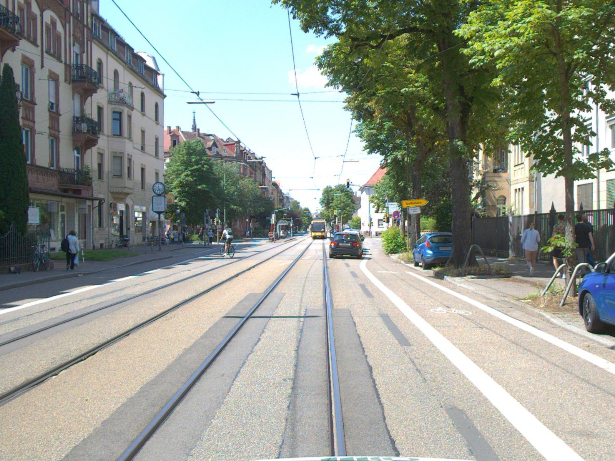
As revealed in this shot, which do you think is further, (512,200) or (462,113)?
(512,200)

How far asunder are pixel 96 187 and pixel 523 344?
143ft

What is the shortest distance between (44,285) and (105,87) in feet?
111

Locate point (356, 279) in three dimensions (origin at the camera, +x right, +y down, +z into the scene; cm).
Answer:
(151, 145, 1911)

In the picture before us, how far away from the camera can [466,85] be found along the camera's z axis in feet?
66.2

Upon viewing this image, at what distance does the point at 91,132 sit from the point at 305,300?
116ft

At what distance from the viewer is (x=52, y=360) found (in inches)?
297

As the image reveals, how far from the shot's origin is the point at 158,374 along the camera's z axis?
6.65m

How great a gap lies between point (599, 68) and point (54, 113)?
36.8 metres

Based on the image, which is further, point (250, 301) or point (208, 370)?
point (250, 301)

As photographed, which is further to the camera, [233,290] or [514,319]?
[233,290]

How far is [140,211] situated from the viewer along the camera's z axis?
58812 mm

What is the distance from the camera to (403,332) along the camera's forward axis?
8.95m

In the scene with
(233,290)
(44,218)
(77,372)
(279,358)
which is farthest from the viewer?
(44,218)

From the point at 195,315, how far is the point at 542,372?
6489 mm

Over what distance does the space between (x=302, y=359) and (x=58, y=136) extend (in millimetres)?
37775

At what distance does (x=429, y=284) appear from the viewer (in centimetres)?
1813

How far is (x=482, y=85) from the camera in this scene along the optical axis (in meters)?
20.8

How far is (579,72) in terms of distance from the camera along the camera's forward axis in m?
11.6

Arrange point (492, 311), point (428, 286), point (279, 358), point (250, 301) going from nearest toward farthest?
point (279, 358) → point (492, 311) → point (250, 301) → point (428, 286)

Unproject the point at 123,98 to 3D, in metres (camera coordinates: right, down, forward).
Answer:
(-14.84, -10.16, 50.96)

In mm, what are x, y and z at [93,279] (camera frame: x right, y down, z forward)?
(-7250, 1581, 21419)

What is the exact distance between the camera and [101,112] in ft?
161
